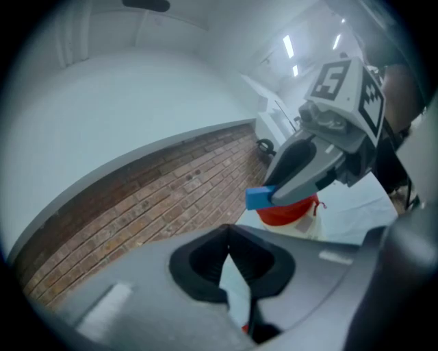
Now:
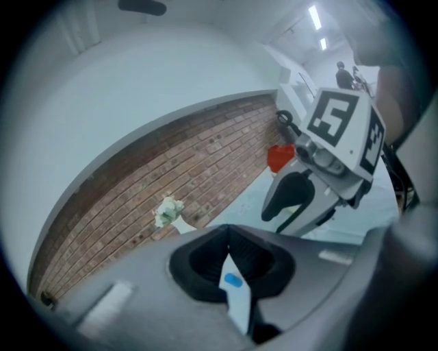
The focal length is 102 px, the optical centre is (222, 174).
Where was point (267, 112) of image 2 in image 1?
[247, 141]
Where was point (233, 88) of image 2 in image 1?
[212, 119]
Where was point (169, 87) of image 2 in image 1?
[142, 117]
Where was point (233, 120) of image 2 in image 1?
[213, 153]
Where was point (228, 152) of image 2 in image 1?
[209, 189]
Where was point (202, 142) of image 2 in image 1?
[179, 180]
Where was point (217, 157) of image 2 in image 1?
[197, 196]
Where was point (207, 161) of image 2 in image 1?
[184, 202]
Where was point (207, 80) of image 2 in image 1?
[184, 111]
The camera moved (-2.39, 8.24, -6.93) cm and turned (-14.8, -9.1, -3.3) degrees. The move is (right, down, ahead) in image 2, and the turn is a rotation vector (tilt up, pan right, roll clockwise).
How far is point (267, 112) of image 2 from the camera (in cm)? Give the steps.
Same point in image 1: (247, 141)
Lens distortion: too large to triangulate
Estimated depth ≈ 99.6 cm
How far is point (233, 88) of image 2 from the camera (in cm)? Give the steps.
Same point in image 1: (212, 119)
Lens distortion: too large to triangulate
Estimated depth ≈ 65.2 cm
